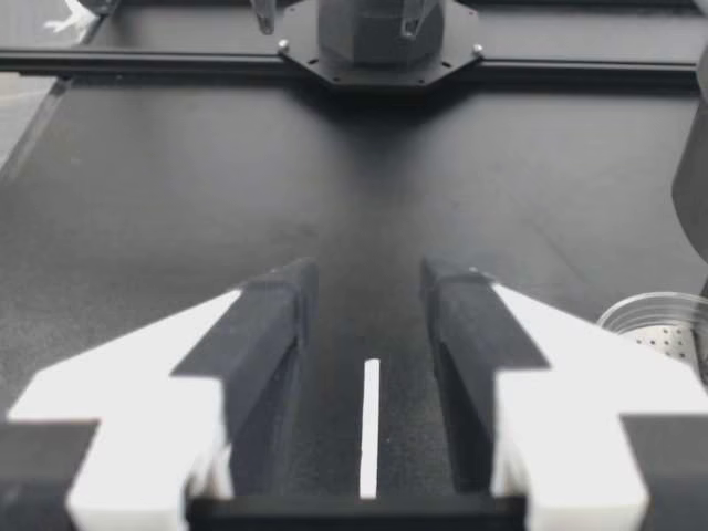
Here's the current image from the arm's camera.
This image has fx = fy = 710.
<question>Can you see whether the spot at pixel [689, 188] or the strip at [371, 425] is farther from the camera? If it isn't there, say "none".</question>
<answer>strip at [371, 425]</answer>
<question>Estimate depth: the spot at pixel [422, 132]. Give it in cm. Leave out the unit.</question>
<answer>63.8</answer>
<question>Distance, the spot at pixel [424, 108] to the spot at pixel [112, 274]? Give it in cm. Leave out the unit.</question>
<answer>32.6</answer>
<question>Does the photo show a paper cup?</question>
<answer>No.</answer>
